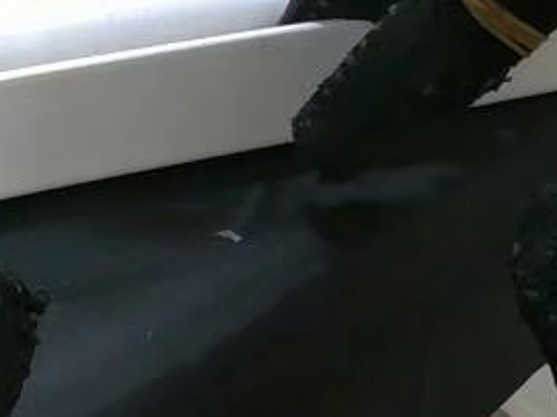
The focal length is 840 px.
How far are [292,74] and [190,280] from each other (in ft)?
0.198

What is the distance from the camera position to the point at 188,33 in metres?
0.216

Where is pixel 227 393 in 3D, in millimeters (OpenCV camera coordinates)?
(-12, 43, 193)

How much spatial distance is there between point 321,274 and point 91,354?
60 millimetres

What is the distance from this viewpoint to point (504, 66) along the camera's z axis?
18.0 cm

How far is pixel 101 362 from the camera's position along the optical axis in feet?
0.601

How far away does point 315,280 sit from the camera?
208mm

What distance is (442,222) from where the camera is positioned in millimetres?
229

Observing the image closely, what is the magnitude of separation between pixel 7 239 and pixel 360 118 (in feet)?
0.296

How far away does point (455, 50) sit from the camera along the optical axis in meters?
0.178

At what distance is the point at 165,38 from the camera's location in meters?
0.213

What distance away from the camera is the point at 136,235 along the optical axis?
209 mm

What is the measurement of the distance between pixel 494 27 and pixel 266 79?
0.065m

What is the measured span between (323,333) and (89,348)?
5.8cm

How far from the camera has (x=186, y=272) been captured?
20.2 cm

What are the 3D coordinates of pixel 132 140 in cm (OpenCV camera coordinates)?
(-3.7, -1.7, 21.1)

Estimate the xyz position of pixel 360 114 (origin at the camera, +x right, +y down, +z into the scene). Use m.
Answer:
(0.019, -0.022, 0.195)

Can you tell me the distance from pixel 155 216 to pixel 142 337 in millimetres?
38
